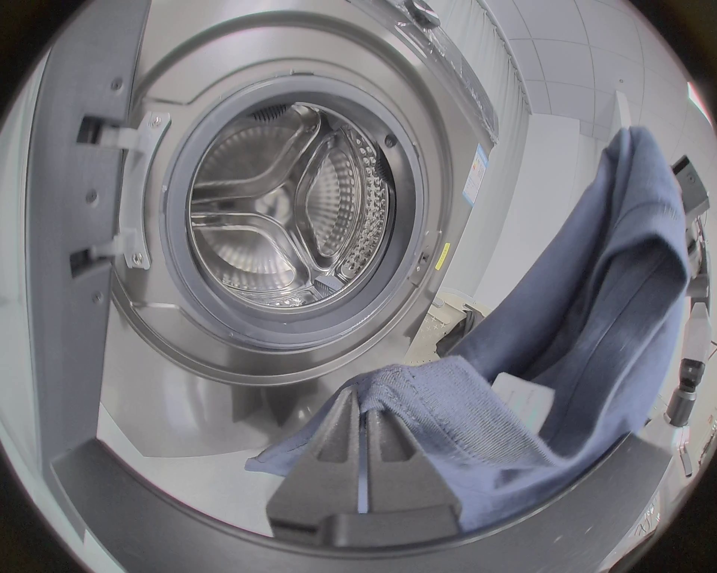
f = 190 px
Point to the drum. column 292, row 216
